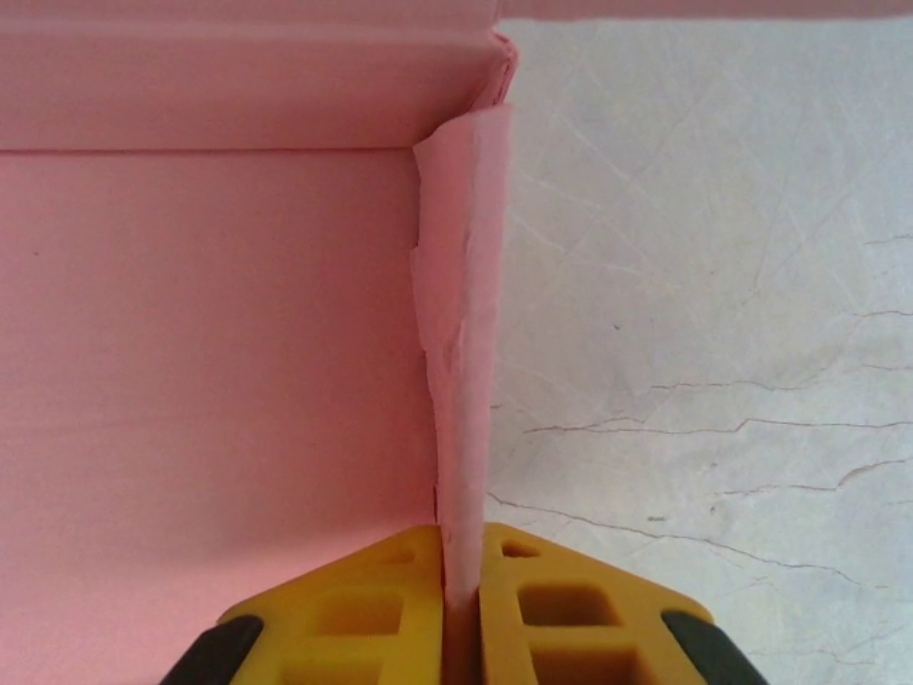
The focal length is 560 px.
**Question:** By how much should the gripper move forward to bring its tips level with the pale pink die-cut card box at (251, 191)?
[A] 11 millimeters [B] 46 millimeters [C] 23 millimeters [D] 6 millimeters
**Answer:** C

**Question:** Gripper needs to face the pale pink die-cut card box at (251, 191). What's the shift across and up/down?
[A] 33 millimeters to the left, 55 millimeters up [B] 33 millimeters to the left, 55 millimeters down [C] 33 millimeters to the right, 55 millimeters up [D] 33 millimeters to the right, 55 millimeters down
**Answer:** A

